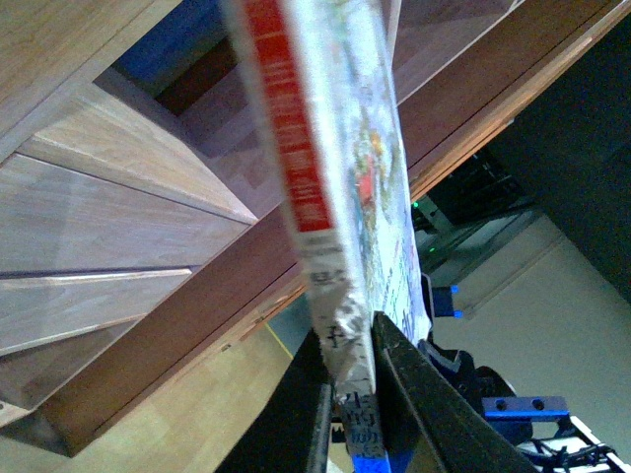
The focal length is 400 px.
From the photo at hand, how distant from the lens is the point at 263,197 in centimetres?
83.2

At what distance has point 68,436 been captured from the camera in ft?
3.146

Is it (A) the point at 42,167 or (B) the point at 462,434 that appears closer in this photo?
(B) the point at 462,434

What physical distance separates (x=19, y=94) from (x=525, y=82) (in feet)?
3.380

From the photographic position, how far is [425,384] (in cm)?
7.2

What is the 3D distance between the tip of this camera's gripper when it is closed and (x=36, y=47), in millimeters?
242

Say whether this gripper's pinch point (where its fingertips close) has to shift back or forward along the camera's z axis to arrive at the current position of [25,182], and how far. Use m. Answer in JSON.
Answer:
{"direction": "forward", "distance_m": 0.183}

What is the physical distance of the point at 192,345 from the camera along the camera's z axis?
3.128ft

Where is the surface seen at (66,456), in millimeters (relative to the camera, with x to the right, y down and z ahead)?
(-595, 514, 933)

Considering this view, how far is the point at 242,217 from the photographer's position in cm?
71.0

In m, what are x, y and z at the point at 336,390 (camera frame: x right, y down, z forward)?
(0.004, 0.029, 0.078)

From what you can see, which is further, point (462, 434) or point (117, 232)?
point (117, 232)

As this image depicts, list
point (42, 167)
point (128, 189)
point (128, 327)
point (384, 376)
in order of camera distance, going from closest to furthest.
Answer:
point (384, 376) → point (42, 167) → point (128, 189) → point (128, 327)

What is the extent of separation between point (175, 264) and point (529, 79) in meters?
0.910

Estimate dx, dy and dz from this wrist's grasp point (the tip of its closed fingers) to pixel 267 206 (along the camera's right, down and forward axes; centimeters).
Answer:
(-10.9, -9.7, 72.7)

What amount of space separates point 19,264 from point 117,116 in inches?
7.96

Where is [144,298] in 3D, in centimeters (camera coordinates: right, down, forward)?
(-32.0, 10.5, 73.5)

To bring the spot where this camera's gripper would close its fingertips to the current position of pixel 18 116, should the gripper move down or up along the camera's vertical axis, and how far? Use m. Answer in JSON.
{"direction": "up", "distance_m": 0.096}

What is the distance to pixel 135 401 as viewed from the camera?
960 millimetres

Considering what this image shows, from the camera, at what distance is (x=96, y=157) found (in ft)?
1.055

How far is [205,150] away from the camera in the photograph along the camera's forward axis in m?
0.858

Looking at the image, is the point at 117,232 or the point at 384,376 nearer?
the point at 384,376

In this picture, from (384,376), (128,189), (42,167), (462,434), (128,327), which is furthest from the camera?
(128,327)

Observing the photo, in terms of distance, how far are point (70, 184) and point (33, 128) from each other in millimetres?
80

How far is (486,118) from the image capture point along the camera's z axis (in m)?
0.938
